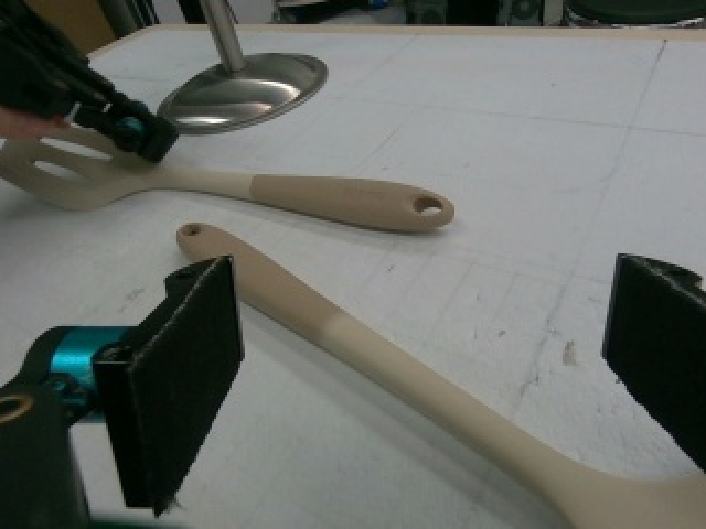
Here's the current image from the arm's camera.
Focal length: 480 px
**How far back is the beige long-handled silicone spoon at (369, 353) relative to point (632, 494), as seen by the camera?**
4.4 centimetres

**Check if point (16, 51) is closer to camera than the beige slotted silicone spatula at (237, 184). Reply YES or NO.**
YES

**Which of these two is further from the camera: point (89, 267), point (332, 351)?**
Point (89, 267)

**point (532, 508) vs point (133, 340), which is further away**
Point (532, 508)

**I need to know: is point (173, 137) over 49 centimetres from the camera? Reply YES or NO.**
NO

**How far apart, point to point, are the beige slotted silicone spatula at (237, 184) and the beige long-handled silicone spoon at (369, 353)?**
15.7 centimetres

